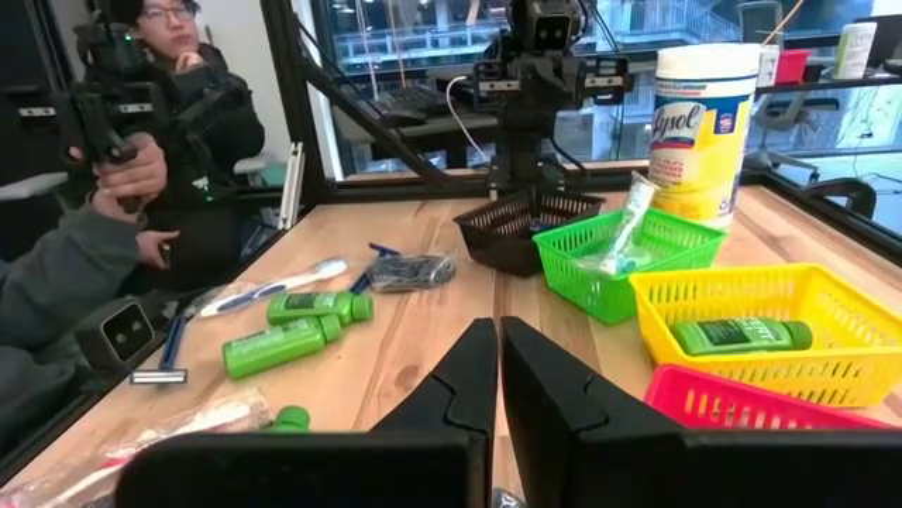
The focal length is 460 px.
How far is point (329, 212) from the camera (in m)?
0.772
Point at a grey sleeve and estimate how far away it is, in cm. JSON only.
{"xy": [64, 280], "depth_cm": 69.0}
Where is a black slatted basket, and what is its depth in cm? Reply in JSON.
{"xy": [505, 247], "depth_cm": 50.1}
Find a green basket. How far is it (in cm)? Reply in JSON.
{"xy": [568, 280], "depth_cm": 43.6}
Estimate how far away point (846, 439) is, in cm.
3.5
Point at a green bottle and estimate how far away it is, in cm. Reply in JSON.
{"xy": [299, 339], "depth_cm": 39.6}
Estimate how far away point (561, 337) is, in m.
0.402
